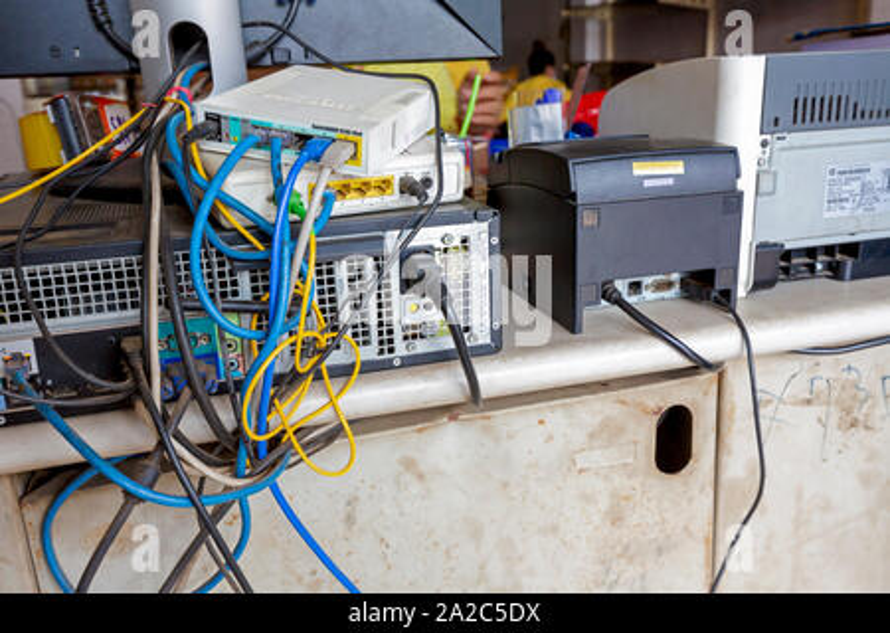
The black printer has a width of 0.156 metres.
